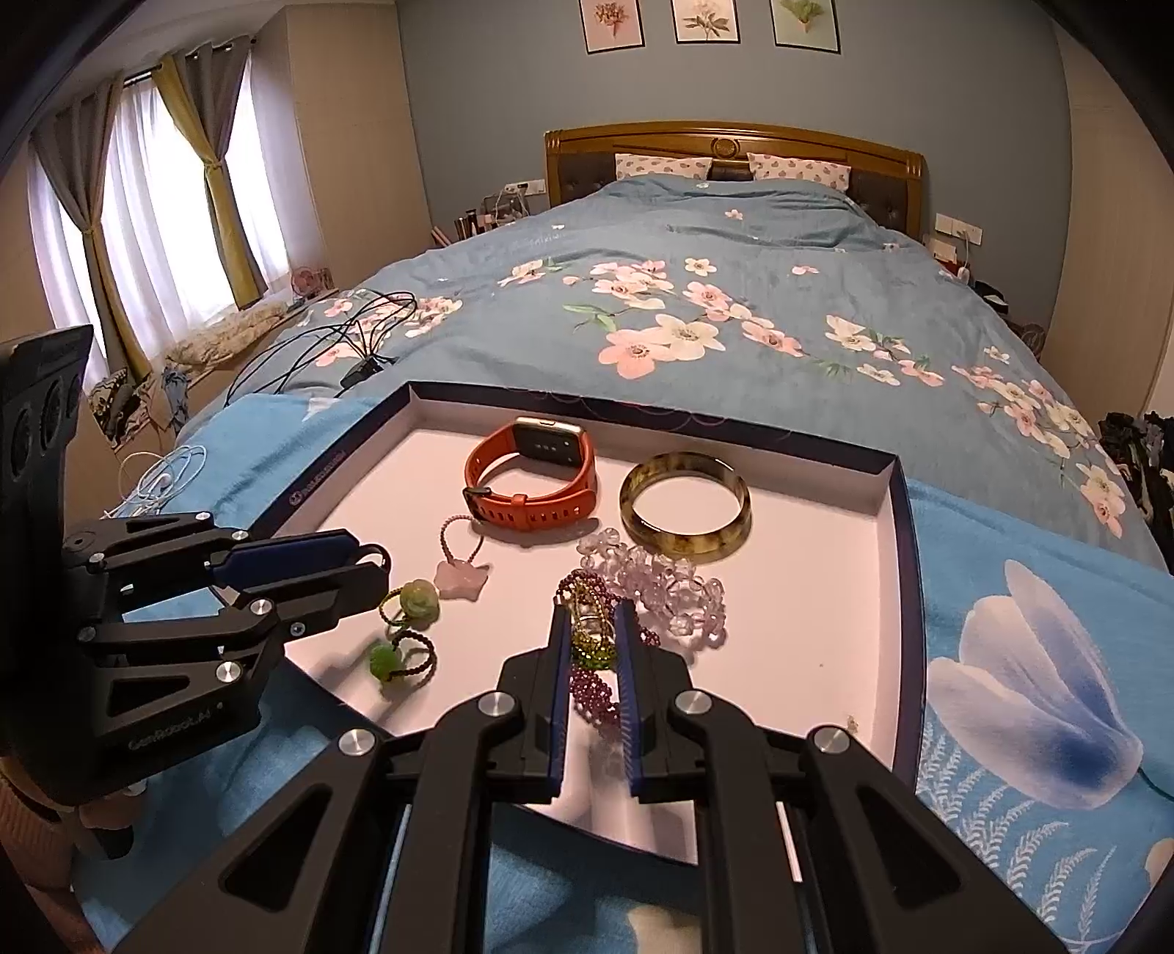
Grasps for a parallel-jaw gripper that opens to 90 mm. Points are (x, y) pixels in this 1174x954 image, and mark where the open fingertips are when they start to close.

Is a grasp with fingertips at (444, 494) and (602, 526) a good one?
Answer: No

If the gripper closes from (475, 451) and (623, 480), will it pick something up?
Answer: Yes

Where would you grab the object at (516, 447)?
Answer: [[447, 505], [610, 456]]

